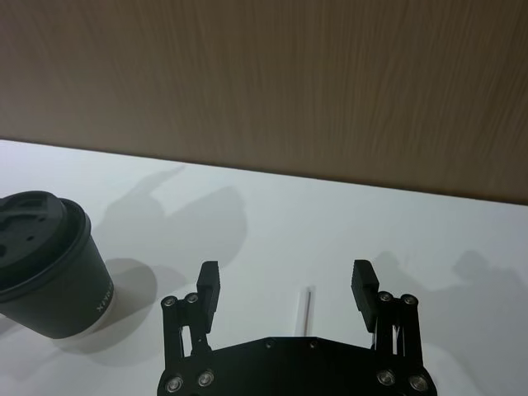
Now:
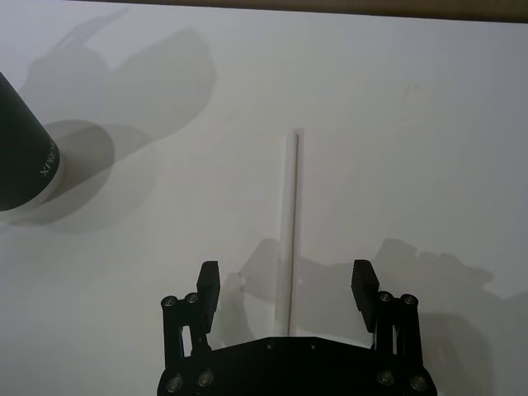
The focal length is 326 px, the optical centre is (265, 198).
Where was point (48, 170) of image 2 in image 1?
[103, 306]
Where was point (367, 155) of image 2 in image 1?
hidden
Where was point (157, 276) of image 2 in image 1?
out of view
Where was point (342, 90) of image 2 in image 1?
[353, 250]
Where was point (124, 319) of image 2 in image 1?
out of view
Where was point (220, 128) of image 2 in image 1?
[247, 277]
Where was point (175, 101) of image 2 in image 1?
[212, 249]
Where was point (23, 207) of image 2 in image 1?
[76, 336]
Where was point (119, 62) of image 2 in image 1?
[172, 211]
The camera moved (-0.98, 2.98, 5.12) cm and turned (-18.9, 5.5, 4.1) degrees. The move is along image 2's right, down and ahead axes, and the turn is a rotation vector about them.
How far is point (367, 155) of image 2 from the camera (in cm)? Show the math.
Match in image 1: hidden, so can't triangulate
Estimated depth ≈ 23.6 cm
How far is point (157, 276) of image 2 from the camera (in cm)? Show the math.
Match in image 1: out of view, so can't triangulate
Estimated depth ≈ 20.0 cm
